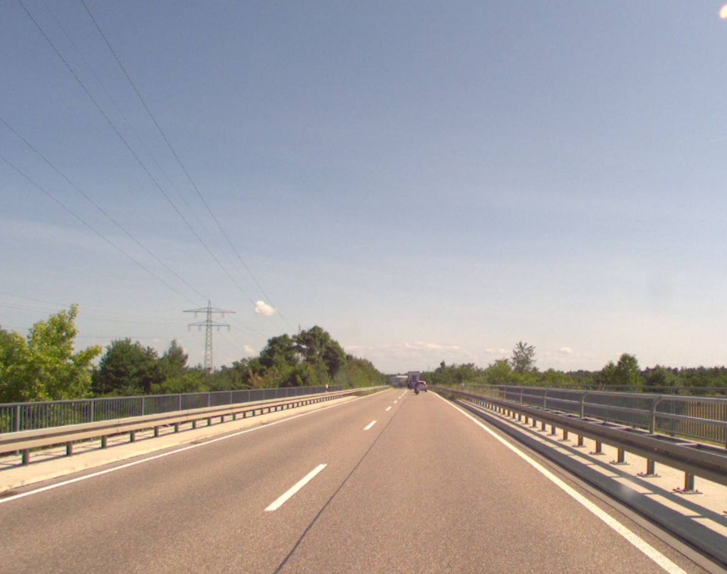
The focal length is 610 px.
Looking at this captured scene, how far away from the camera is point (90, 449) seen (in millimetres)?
13228

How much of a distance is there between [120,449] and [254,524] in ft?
26.5

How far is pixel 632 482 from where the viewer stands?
7.64 m

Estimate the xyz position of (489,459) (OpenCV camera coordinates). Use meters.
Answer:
(2.34, 3.13, 10.76)

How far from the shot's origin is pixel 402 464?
1058cm

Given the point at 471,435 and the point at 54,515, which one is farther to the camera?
the point at 471,435

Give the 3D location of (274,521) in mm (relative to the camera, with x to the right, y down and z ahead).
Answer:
(-959, 2524, 6459)

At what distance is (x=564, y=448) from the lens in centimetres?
1161

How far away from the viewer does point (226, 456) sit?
40.7ft

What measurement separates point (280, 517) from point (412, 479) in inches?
111

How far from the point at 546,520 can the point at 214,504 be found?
401cm

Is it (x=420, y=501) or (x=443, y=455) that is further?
(x=443, y=455)

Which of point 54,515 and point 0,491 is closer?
point 54,515

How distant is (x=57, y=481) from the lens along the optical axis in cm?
963

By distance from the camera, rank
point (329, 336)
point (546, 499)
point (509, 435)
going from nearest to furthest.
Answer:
point (546, 499), point (509, 435), point (329, 336)

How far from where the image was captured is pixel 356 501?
290 inches

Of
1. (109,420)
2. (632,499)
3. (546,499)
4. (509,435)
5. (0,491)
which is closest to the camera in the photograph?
(632,499)

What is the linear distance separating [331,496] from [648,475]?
4.55 m

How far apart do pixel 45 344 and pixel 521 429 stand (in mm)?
14559

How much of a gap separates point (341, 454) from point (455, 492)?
190 inches

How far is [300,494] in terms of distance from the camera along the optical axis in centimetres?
800

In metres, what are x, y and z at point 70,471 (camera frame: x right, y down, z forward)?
(-5.02, 3.16, 10.64)

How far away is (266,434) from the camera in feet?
56.1
